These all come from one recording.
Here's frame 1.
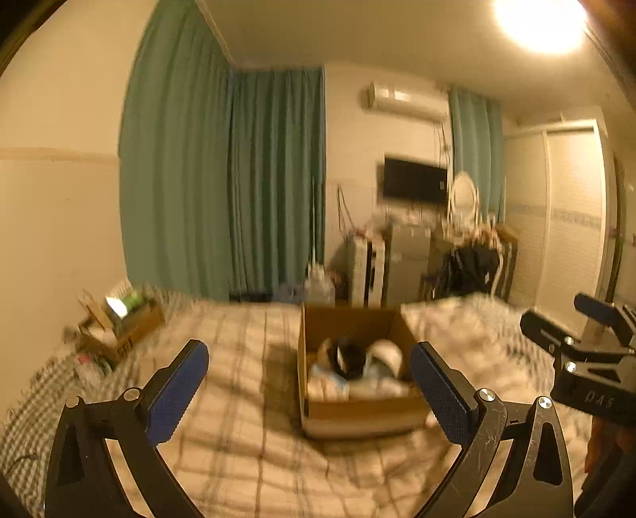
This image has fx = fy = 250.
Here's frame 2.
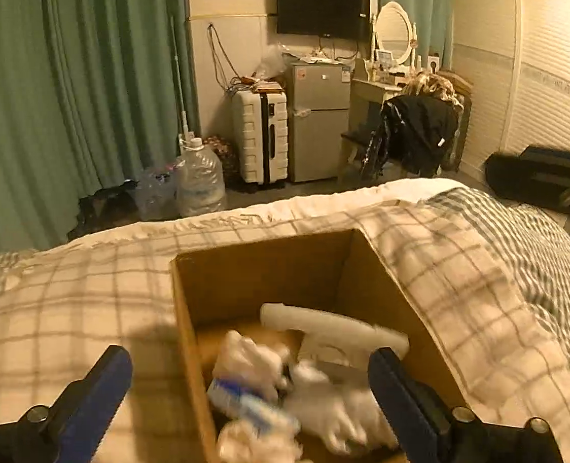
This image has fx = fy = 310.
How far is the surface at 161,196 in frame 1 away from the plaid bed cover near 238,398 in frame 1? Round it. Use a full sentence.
As the crow flies, the surface at 161,196 in frame 1 to the plaid bed cover near 238,398 in frame 1 is 4 ft.

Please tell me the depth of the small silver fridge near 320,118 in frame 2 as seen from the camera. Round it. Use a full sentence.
The z-distance from the camera to the small silver fridge near 320,118 in frame 2 is 6 ft.

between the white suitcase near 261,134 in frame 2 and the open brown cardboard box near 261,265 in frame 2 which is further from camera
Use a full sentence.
Comparing the open brown cardboard box near 261,265 in frame 2 and the white suitcase near 261,134 in frame 2, the more distant object is the white suitcase.

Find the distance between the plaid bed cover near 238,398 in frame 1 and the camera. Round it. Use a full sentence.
The plaid bed cover near 238,398 in frame 1 appears at a camera distance of 1 ft.

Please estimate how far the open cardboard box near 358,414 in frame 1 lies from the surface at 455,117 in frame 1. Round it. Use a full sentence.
The surface at 455,117 in frame 1 lies at a distance from the open cardboard box near 358,414 in frame 1 of about 10 ft.

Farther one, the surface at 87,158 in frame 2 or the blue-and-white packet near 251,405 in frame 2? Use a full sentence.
Of the surface at 87,158 in frame 2 and the blue-and-white packet near 251,405 in frame 2, the one with the larger depth is the surface at 87,158 in frame 2.

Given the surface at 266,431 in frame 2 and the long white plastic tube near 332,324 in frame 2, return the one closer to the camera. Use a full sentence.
Comparing the surface at 266,431 in frame 2 and the long white plastic tube near 332,324 in frame 2, the smaller distance from the camera belongs to the surface at 266,431 in frame 2.

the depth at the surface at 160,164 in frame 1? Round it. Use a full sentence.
The surface at 160,164 in frame 1 lies at roughly 3 ft from the camera.

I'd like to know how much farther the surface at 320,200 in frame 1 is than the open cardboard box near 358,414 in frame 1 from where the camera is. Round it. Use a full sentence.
The camera's distance to the surface at 320,200 in frame 1 is greater than its distance to the open cardboard box near 358,414 in frame 1 by 7 ft.

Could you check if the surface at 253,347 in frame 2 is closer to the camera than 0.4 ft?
No

